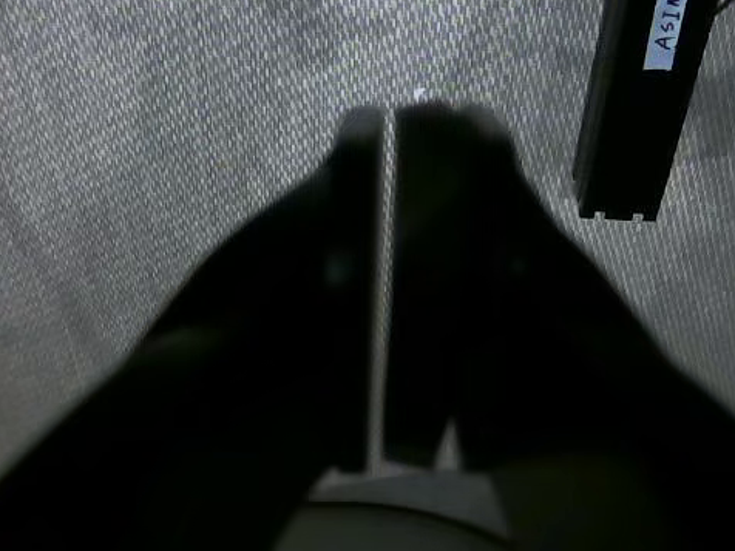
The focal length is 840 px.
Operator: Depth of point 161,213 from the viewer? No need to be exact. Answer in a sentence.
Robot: Point 161,213 has a depth from the camera of 72 centimeters.
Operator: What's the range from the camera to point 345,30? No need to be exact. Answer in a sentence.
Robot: The estimated depth of point 345,30 from the camera is 60 centimeters.
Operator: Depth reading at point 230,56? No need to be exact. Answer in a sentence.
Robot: Along the camera's viewing axis, point 230,56 is 62 centimeters out.
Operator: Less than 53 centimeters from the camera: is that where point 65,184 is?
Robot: No
